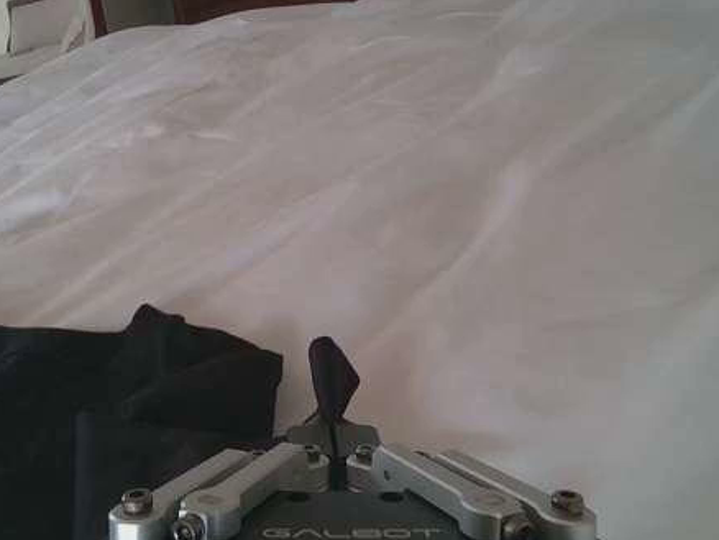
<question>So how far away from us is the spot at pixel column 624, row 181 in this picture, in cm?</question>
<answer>Roughly 40.8 cm.</answer>
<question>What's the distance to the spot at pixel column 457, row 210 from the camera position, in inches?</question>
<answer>Roughly 16.4 in.</answer>
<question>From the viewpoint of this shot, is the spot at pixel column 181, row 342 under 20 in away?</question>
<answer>Yes.</answer>
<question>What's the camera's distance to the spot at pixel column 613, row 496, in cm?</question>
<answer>Roughly 23.7 cm.</answer>
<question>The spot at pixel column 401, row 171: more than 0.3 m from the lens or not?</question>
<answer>Yes.</answer>
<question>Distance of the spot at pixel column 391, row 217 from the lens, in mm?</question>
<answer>Roughly 425 mm.</answer>
